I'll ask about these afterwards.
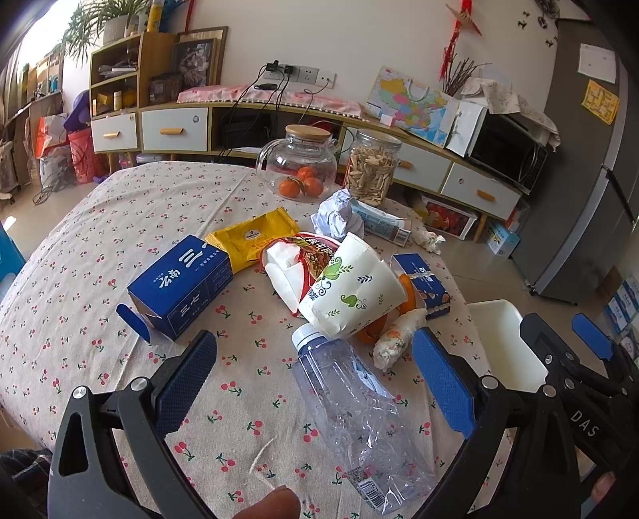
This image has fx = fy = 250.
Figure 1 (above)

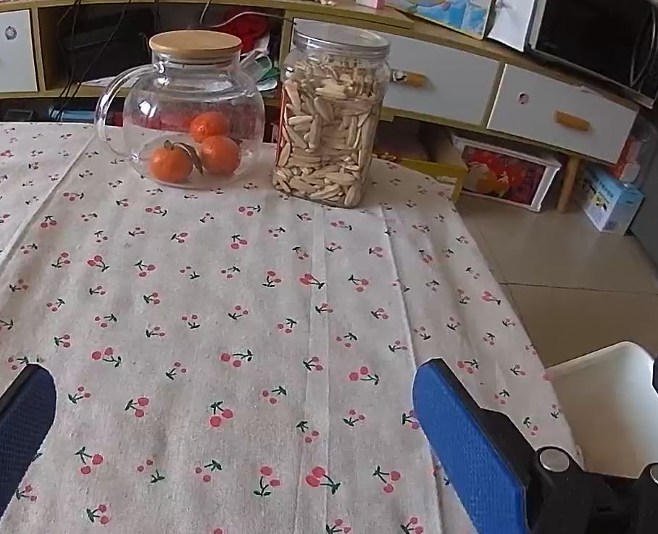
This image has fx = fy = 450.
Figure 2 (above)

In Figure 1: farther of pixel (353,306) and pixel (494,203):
pixel (494,203)
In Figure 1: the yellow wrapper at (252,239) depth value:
337 mm
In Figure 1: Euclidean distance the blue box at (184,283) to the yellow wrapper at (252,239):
139 mm
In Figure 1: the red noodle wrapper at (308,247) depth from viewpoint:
287 mm
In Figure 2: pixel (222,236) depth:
350 mm
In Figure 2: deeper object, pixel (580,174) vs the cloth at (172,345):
pixel (580,174)
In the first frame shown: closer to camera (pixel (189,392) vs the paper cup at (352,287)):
pixel (189,392)
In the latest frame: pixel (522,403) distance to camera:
288 mm
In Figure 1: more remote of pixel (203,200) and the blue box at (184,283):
pixel (203,200)
